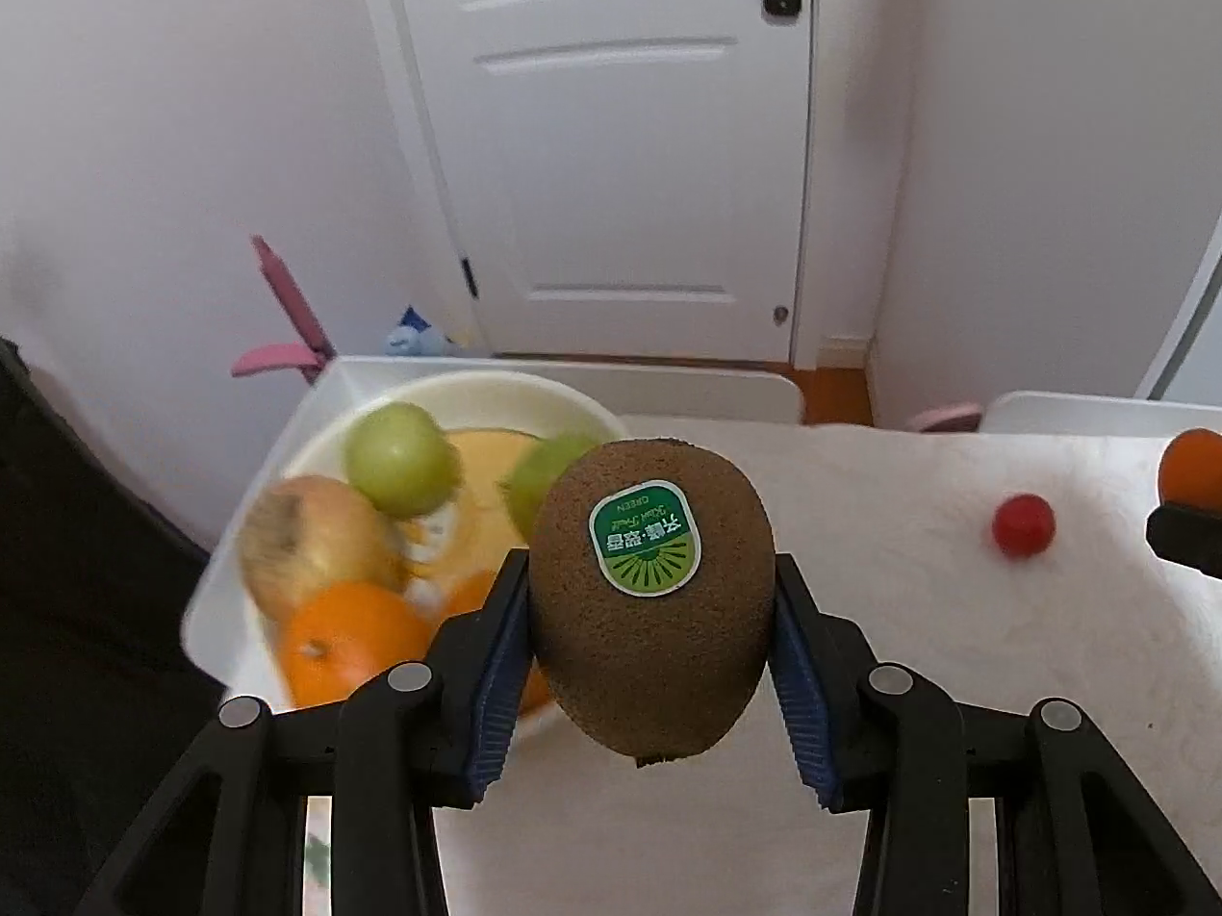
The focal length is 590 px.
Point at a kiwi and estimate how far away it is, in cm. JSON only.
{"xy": [653, 675], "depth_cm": 8.3}
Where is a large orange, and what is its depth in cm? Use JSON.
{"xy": [348, 632], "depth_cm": 16.0}
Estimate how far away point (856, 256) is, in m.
1.154
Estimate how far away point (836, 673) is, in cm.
7.6
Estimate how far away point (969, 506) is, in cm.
26.3
